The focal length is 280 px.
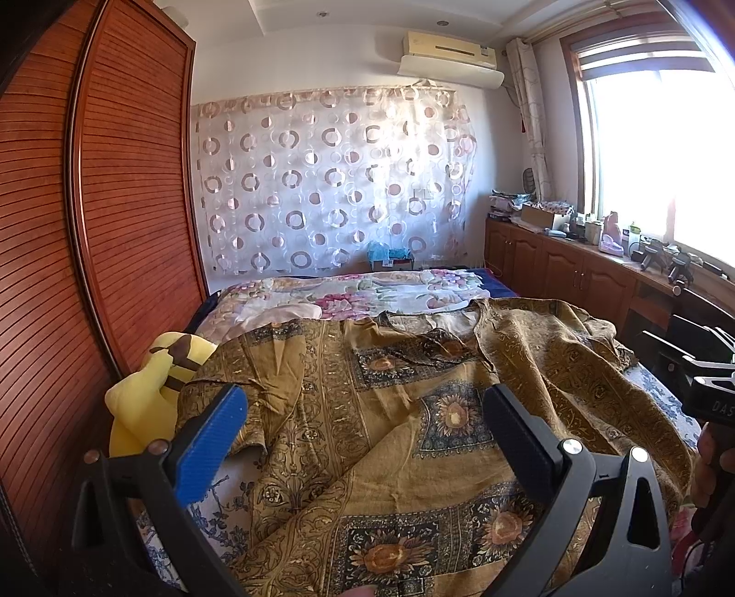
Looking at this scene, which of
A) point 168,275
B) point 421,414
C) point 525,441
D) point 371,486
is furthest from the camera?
point 168,275

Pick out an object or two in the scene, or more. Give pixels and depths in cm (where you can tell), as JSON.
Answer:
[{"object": "garment", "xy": [391, 441], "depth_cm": 22.6}, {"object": "yellow plush toy", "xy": [152, 395], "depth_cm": 38.1}, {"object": "open neckline", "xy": [441, 322]}, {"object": "slatted wooden wardrobe", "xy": [115, 193]}]

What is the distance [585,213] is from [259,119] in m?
2.49

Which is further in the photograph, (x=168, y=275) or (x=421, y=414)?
(x=168, y=275)

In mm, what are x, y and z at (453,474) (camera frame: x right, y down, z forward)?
(80, 152, 213)

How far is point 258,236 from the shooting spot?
6.641 ft

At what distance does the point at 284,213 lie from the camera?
78.34 inches

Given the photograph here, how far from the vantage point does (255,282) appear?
4.768ft

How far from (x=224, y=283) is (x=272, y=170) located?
0.99m

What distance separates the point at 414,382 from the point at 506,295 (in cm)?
110.8

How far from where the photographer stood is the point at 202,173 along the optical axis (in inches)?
68.94

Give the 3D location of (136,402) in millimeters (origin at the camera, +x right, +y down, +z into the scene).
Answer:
(-386, 164, 340)

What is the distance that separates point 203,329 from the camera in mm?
955

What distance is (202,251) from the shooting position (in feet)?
6.53

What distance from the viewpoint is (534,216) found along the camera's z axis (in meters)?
1.65

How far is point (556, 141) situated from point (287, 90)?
2096 mm

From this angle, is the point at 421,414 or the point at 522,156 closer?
the point at 421,414

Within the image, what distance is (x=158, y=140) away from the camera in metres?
0.72
